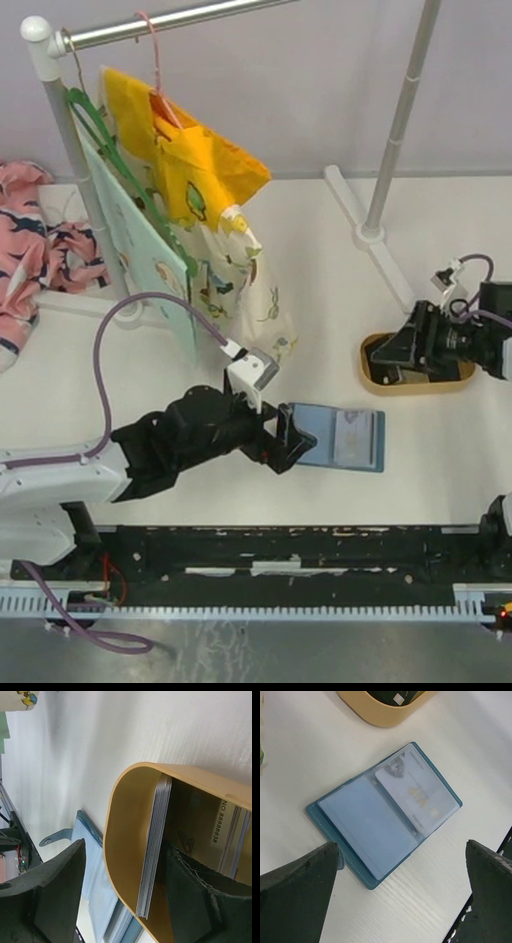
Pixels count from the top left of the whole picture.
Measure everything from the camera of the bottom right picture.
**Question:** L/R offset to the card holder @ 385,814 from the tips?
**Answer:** left by 1.7 cm

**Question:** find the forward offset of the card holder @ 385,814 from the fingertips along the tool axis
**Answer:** 7.6 cm

